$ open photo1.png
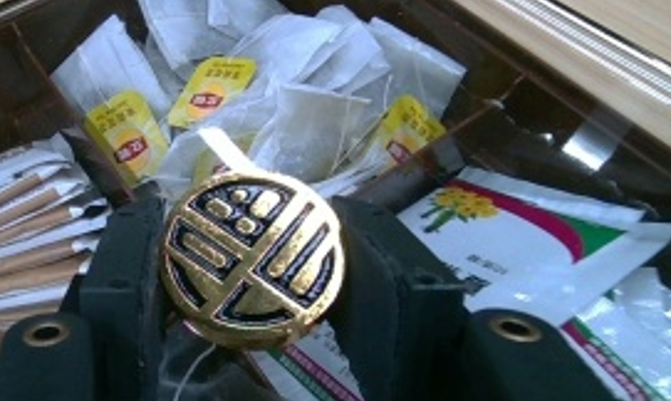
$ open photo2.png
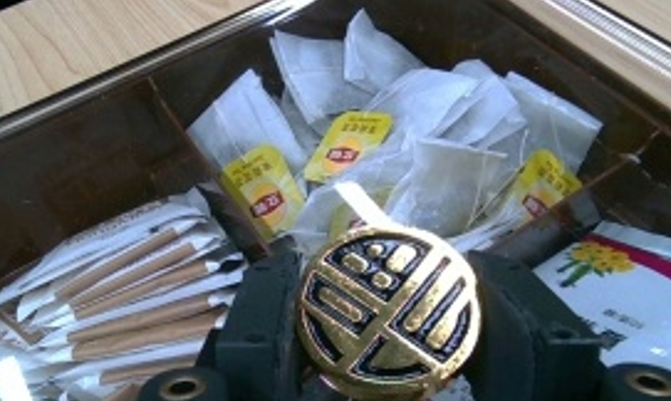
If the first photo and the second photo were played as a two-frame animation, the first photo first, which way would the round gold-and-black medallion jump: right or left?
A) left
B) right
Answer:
B) right
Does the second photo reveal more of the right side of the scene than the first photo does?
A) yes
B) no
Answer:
B) no
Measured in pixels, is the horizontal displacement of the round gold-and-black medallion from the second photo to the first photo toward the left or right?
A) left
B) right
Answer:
A) left
